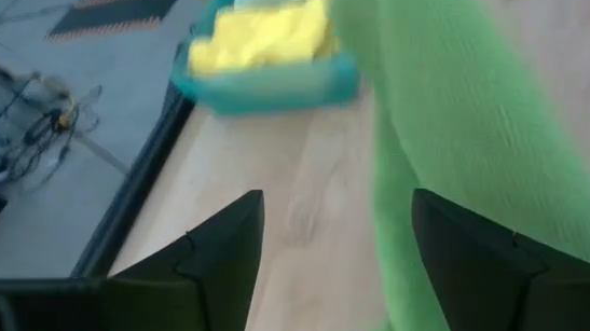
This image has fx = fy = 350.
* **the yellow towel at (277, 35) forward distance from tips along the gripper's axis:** 11 in
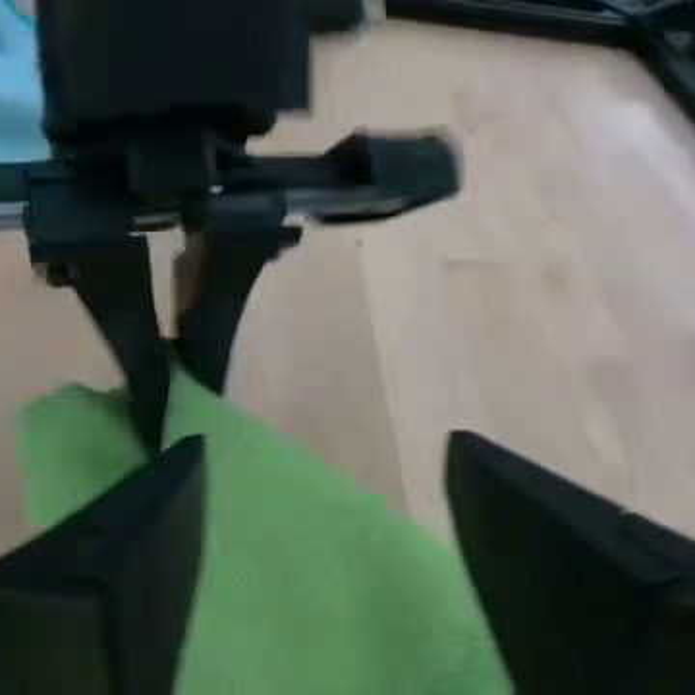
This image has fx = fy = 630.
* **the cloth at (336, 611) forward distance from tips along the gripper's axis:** 3 in
